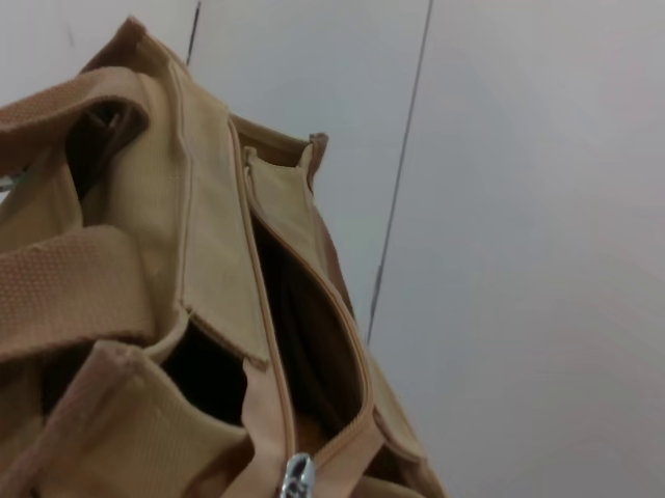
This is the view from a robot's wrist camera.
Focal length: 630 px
The distance between the lens and the spot at (563, 429) is 20in.
Looking through the camera, the spot at (447, 117) is about 24in away.
Of the two, the spot at (550, 71) and the spot at (86, 23), the one nearest the camera is the spot at (550, 71).
Of the two, the spot at (224, 20) and the spot at (373, 202), the farther is the spot at (224, 20).
Measured from the camera, the spot at (287, 33) is 30in away.
Measured in 3D, the distance from the spot at (550, 71) to the spot at (563, 429) is 12in.
